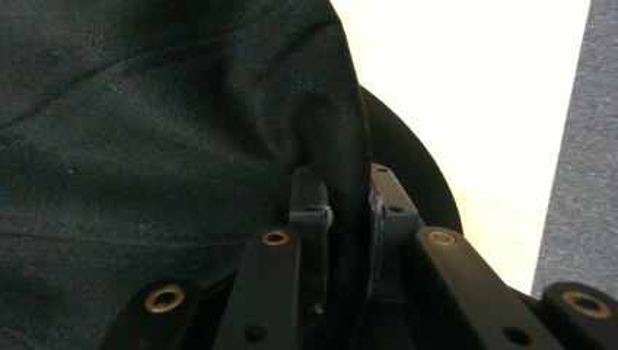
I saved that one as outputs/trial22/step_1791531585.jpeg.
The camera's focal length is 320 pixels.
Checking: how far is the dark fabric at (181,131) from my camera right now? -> Approximately 0.160 m
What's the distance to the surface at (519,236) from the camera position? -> Approximately 0.204 m
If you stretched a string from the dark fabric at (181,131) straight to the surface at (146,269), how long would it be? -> Approximately 0.071 m
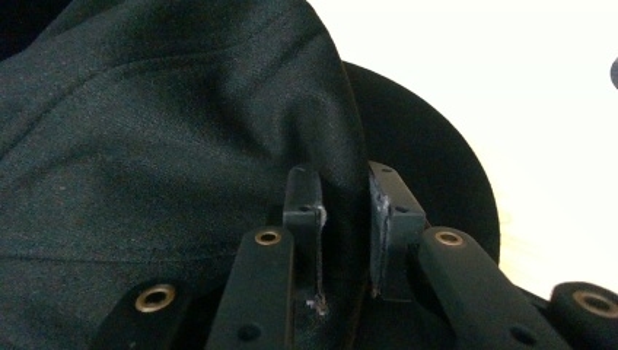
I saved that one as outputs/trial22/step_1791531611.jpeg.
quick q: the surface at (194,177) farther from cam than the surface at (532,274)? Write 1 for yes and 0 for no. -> 0
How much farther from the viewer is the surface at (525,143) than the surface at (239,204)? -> Approximately 0.152 m
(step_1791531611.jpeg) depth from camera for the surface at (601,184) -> Approximately 0.264 m
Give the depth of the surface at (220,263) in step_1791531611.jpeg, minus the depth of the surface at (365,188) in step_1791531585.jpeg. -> 0.029 m
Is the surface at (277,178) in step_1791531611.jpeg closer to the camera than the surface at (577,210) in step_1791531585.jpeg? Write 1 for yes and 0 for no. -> 1
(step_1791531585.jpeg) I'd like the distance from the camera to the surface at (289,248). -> Approximately 0.072 m
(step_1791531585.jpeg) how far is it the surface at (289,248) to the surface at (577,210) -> Approximately 0.964 m
